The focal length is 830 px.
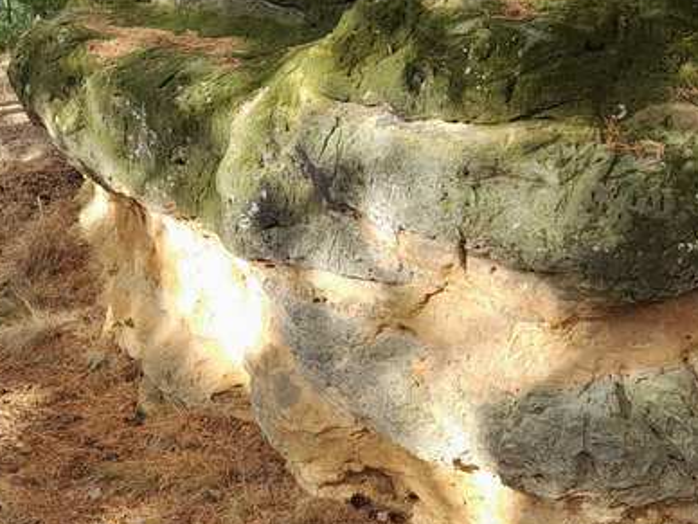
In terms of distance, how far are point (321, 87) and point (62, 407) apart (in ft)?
10.9

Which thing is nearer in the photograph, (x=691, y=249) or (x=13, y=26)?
(x=691, y=249)

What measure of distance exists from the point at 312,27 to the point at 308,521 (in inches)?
127

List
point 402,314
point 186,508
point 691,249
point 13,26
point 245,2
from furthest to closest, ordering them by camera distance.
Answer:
point 13,26 > point 245,2 > point 186,508 > point 402,314 > point 691,249

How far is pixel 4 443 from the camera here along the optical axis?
5845mm

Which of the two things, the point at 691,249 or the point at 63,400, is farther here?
the point at 63,400

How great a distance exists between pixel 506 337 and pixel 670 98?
4.46 feet

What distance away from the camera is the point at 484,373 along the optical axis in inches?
156

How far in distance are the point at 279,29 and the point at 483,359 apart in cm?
303

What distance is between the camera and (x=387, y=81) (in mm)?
3979

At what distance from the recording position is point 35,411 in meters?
6.19

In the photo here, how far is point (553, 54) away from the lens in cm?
364

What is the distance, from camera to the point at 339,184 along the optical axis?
410cm

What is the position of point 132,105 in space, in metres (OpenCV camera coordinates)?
(-1.36, -1.00, 5.54)

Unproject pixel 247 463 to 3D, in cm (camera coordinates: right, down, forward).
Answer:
(-60, 123, 520)

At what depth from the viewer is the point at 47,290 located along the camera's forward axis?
24.9ft

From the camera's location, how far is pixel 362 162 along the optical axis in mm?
3968

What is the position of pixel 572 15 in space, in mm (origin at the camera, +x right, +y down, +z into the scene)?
(1035, -1140, 3723)

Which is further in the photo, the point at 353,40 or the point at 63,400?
the point at 63,400

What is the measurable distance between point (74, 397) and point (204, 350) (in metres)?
1.22

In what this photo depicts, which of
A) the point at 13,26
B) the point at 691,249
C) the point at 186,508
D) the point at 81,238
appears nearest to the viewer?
the point at 691,249

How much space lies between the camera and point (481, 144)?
3.65 meters

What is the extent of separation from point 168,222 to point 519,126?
3.03 meters
